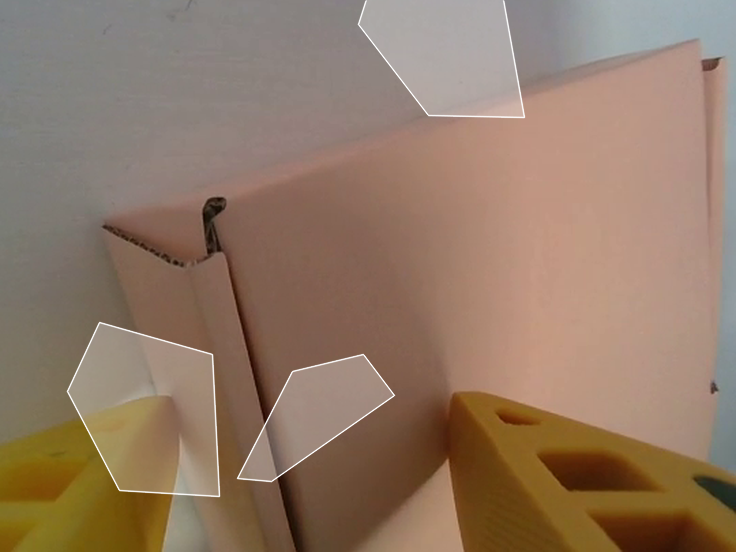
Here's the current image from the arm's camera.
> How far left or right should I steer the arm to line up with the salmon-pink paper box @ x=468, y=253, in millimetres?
27 millimeters right
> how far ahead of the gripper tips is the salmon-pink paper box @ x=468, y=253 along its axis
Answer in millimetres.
12 millimeters
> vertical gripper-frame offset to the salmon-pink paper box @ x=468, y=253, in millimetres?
27 millimeters up
